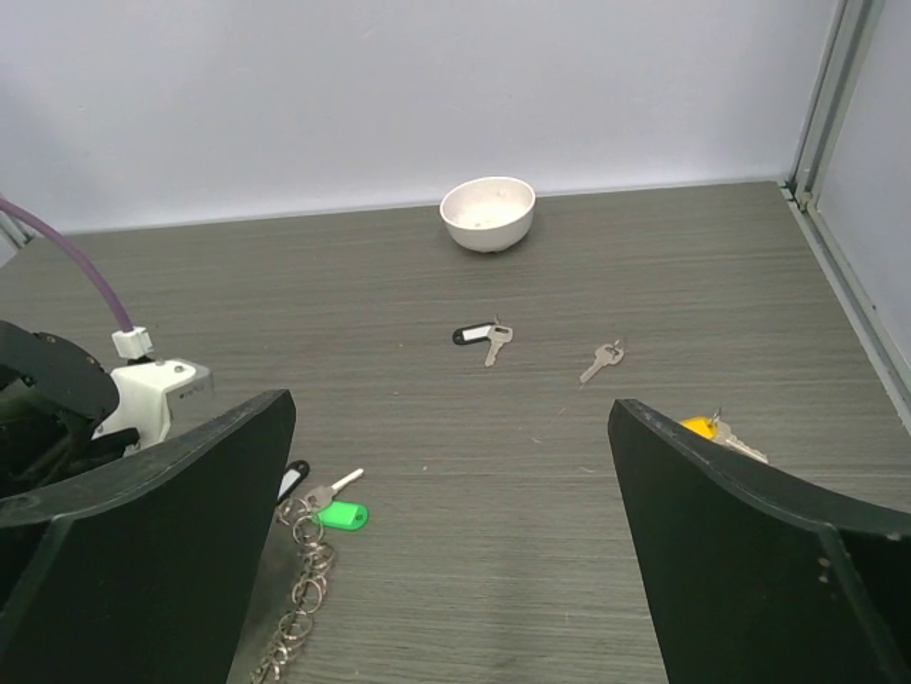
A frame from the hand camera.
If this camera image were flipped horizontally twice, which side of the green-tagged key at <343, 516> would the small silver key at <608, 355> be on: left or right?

right

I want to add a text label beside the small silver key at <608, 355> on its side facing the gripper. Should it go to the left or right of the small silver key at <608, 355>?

left

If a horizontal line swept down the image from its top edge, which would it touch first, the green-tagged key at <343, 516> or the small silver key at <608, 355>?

the small silver key

